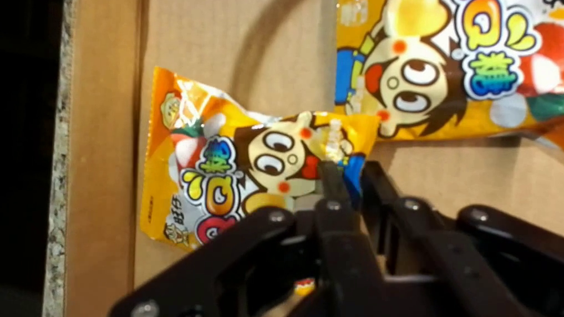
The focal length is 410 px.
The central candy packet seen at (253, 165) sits 17.7cm from the camera.
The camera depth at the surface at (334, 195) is 13.8cm.
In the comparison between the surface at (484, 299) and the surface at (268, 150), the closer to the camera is the surface at (484, 299).
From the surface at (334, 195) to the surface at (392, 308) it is 6.1cm.
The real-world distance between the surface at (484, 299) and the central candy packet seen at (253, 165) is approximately 11.2cm.
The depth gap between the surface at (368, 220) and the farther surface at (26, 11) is 97.8cm.
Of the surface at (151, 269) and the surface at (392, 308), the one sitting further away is the surface at (151, 269).
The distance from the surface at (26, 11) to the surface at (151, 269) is 120.4cm.
